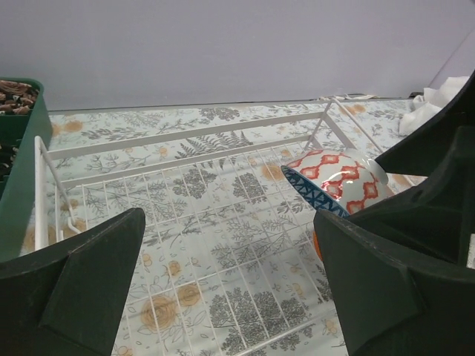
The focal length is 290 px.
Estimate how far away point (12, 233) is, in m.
0.330
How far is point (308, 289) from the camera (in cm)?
38.8
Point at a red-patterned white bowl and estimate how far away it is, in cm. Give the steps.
Location: (345, 182)
Edge pixels: (302, 197), (374, 161)
Size in the image = √((374 - 302)² + (197 - 161)²) = 80 px
Real size ≈ 6.8 cm
Depth = focal length · real size / size in the image = 290 · 6.8 / 80 = 24.6 cm
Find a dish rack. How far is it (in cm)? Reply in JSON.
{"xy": [238, 248], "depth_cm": 40.9}
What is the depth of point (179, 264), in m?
0.380
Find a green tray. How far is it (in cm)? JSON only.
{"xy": [18, 129], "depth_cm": 40.9}
